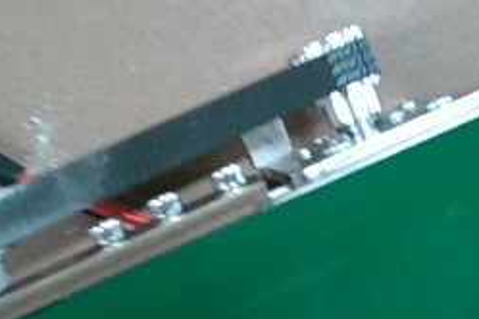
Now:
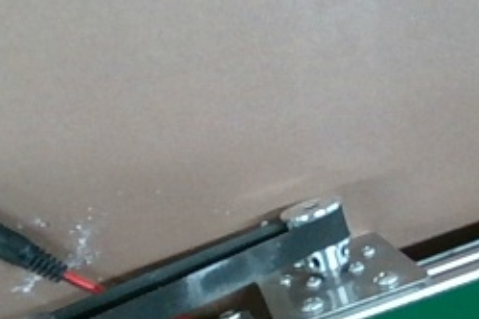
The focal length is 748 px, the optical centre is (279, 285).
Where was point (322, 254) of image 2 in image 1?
[344, 96]
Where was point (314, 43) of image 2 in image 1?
out of view
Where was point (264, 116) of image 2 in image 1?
out of view
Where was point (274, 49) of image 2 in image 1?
out of view
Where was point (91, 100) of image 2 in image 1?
out of view
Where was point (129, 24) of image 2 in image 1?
out of view
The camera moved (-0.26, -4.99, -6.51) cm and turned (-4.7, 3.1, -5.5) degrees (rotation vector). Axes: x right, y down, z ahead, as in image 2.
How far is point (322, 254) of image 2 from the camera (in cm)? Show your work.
Match in image 1: (344, 96)
Lens distortion: small
Without the rotation = (344, 96) rotated by (4.7, -3.1, 5.5) degrees = (326, 36)
Parallax in y = 36 - 254 = -218 px
Pixels from centre = 36 - 285 = -249 px
Depth = (focal length * move down - pixels from centre * move ahead) / parallax = (748 * (-4.99) - (-249) * (-6.51)) / (-218) = (-3732.52 - 1620.99) / (-218) = -5353.51 / (-218) = 24.6 cm
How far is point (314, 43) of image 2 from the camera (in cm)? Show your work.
Match in image 1: out of view, so can't triangulate
Depth ~ 26.3 cm
